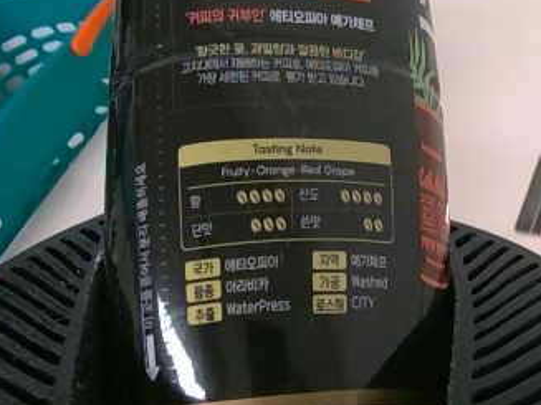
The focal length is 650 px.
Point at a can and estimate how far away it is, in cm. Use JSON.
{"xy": [282, 311], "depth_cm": 9.1}
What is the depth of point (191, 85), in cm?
9.7
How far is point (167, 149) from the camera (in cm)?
9.6
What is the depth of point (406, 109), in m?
0.10
